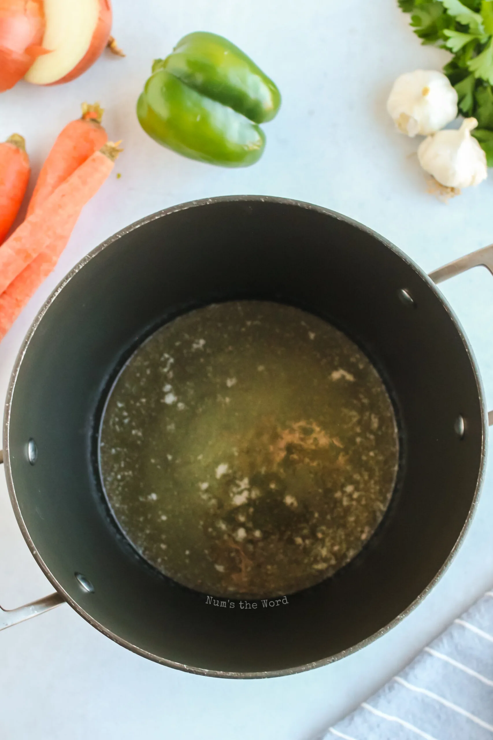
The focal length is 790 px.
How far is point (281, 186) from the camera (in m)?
0.552
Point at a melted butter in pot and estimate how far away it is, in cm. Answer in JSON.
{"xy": [248, 450], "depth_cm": 55.8}
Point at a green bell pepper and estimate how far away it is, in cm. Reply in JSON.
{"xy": [208, 102], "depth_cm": 52.3}
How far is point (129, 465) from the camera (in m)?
0.557
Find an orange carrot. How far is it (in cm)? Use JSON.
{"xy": [69, 153], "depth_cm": 54.1}
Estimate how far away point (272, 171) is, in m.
0.553
